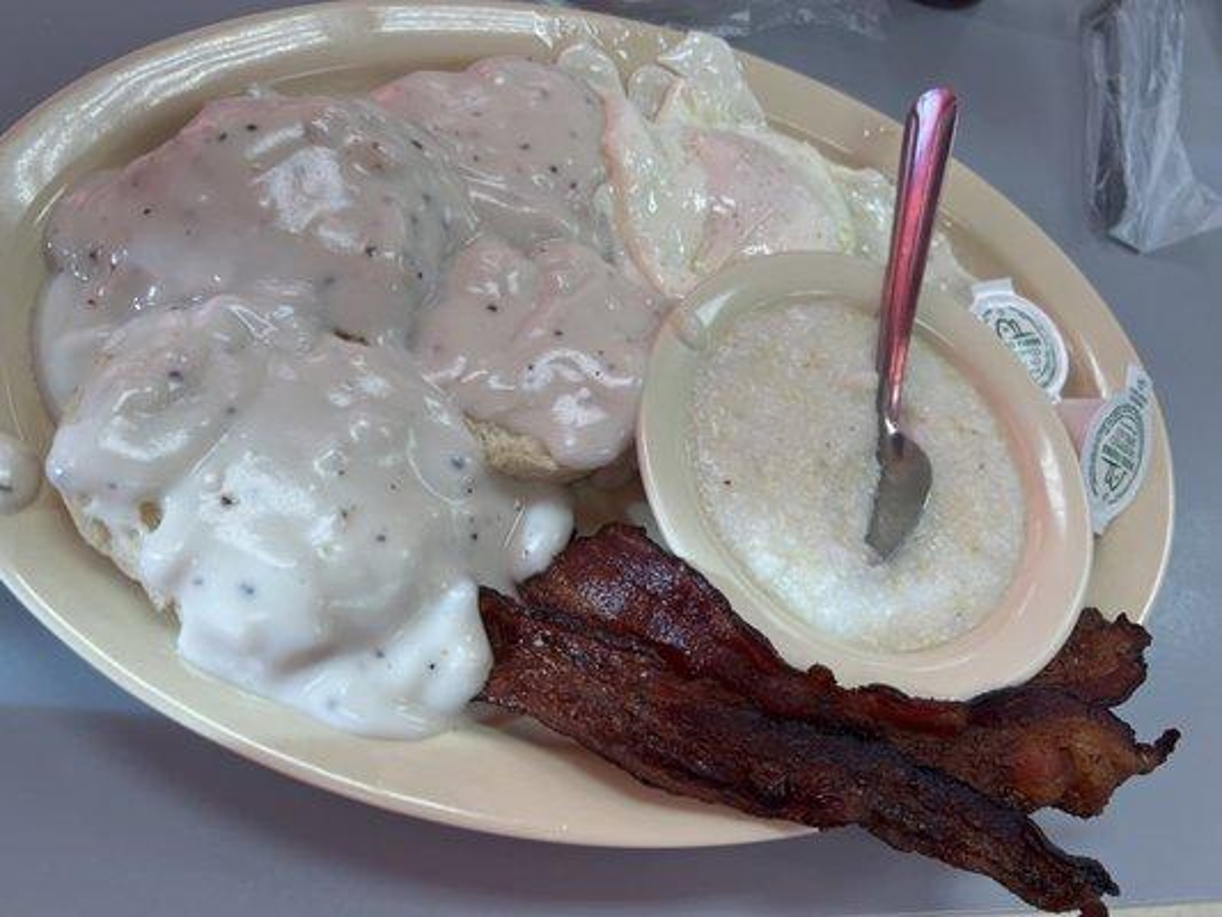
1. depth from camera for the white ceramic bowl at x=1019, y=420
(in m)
The camera is 0.558 m from the white ceramic bowl at x=1019, y=420.
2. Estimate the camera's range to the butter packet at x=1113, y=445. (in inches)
Estimated at 22.8 in.
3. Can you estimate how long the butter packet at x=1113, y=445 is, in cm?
My estimate is 4.6 cm.
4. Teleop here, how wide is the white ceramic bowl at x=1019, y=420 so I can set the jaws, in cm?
Around 12.7 cm across.
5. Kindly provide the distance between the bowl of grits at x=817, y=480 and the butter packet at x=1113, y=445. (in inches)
Around 3.9 in, point to point.
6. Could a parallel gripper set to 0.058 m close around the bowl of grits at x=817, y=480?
no
